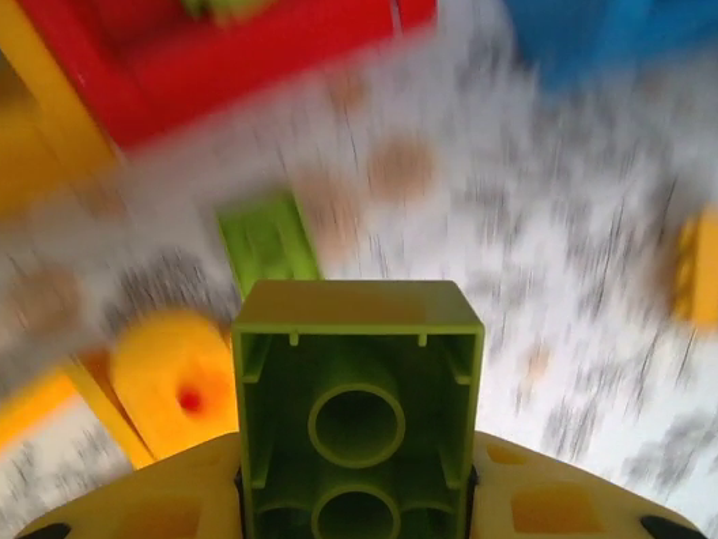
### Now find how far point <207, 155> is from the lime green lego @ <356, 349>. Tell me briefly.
About 6.1 in apart.

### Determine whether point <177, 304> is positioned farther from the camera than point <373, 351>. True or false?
True

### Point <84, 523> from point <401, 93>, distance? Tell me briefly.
~7.6 in

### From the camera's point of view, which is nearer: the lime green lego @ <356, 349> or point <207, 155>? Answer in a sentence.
Pretty sure it's the lime green lego @ <356, 349>.

